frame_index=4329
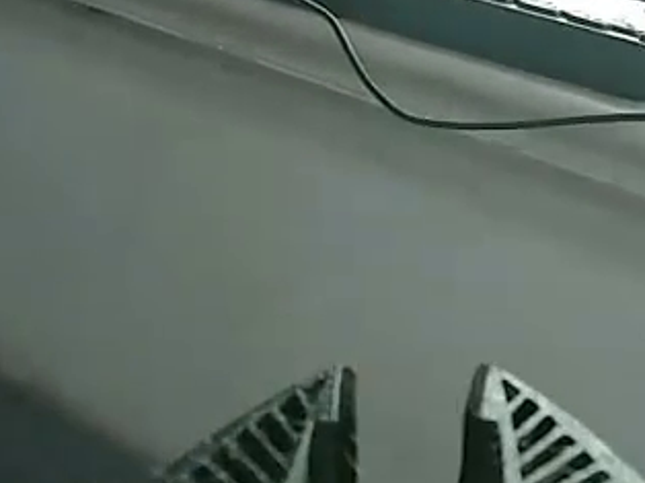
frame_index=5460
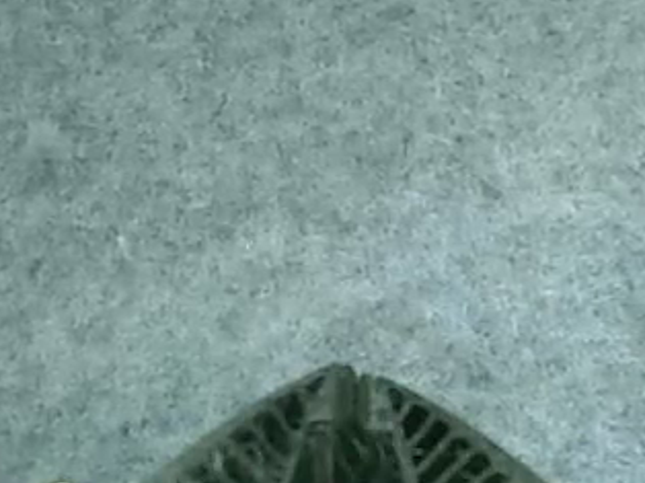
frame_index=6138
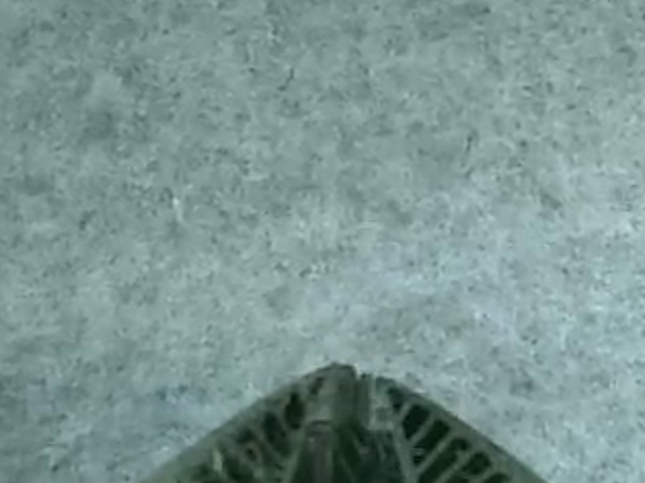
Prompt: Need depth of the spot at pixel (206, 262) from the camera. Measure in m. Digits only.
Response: 0.209

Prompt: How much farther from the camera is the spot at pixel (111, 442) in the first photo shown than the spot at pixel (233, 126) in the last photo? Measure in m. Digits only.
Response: 0.334

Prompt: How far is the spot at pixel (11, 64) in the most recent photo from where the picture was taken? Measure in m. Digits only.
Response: 0.236

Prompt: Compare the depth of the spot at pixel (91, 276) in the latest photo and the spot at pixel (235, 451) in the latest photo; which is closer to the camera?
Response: spot at pixel (235, 451) in the latest photo

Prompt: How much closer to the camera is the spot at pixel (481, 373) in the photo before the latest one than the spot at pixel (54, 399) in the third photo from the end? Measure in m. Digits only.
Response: 0.395

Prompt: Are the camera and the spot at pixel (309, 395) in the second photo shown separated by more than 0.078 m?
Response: yes

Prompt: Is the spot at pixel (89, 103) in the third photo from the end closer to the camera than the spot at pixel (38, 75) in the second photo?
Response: no

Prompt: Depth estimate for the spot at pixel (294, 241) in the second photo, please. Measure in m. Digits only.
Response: 0.210

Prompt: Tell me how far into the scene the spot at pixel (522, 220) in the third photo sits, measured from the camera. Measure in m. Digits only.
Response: 0.205

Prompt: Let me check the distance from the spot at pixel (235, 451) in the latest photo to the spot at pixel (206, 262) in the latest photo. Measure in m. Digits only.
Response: 0.103

